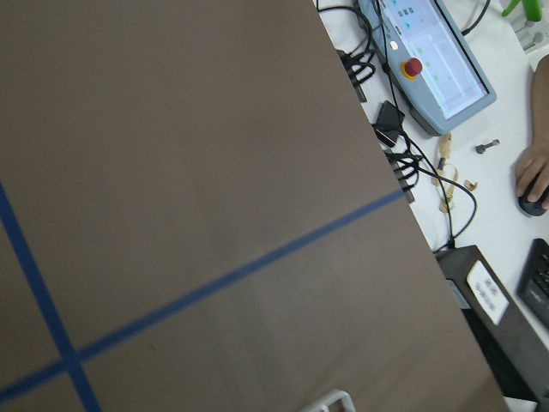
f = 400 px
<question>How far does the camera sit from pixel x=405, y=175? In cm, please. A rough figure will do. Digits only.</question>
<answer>59</answer>
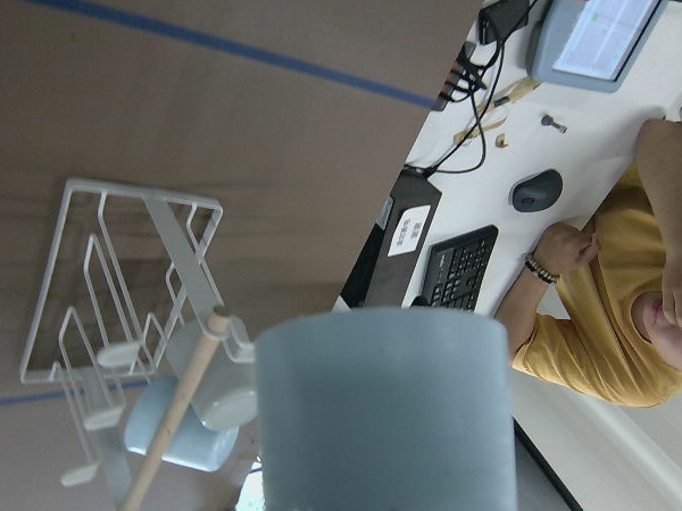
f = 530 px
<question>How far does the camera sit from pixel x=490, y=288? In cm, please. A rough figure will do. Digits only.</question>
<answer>110</answer>
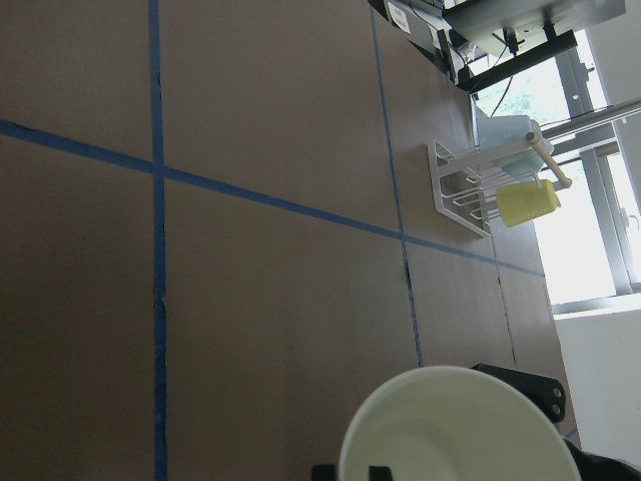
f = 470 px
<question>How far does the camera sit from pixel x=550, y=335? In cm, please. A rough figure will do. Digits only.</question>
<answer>119</answer>
